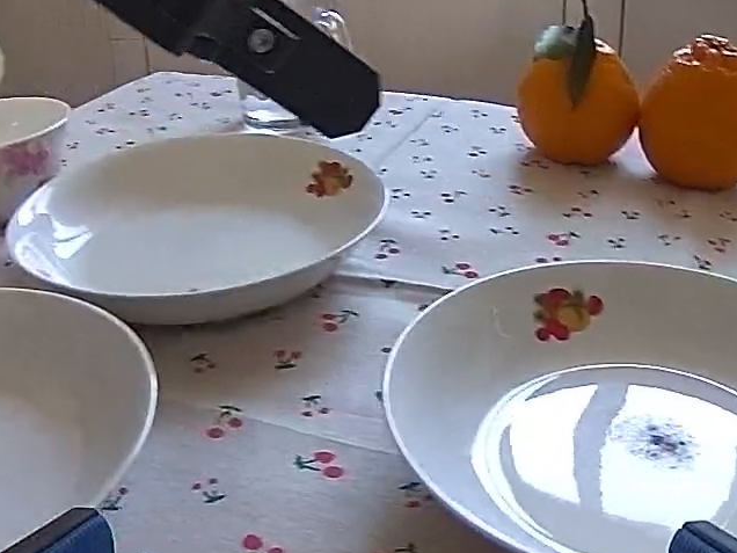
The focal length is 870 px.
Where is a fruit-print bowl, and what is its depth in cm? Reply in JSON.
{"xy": [201, 225], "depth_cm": 45.5}
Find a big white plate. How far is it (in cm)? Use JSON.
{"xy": [593, 408], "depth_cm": 30.4}
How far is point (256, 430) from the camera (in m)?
0.30
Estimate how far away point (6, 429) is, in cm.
29.2
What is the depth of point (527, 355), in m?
0.32
